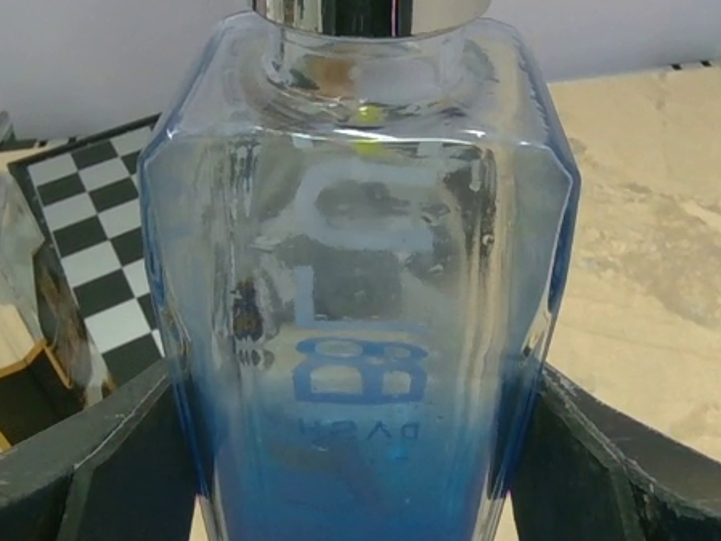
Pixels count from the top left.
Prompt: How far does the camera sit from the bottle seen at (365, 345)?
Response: approx. 10.5 cm

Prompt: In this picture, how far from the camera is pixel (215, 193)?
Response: approx. 9.7 cm

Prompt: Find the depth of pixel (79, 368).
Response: approx. 28.7 cm

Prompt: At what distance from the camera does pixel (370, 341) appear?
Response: approx. 10.5 cm

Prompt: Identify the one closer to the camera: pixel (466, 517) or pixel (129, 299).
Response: pixel (466, 517)

